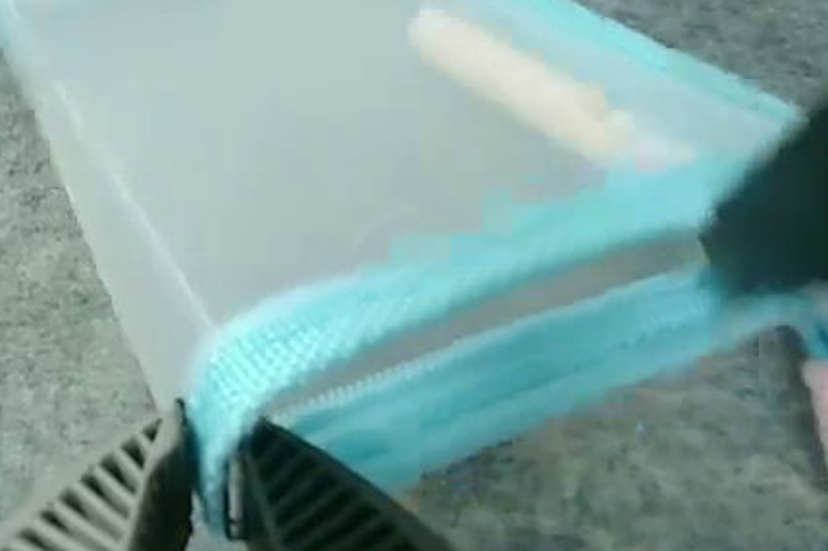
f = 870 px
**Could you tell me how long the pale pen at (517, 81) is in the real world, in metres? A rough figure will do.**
Somewhere around 0.06 metres.

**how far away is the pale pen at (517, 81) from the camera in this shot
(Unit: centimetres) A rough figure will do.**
I'd say 22 centimetres.

